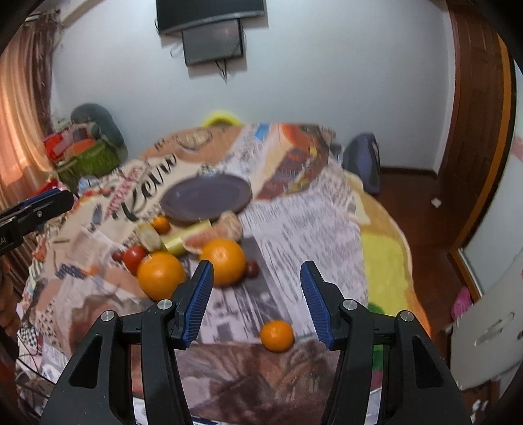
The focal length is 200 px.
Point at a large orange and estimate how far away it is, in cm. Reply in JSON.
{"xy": [227, 259], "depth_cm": 25.4}
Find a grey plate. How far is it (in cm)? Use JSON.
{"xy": [198, 198], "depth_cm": 42.9}
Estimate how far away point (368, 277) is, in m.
0.251
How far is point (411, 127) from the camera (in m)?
1.252
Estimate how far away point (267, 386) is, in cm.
15.5
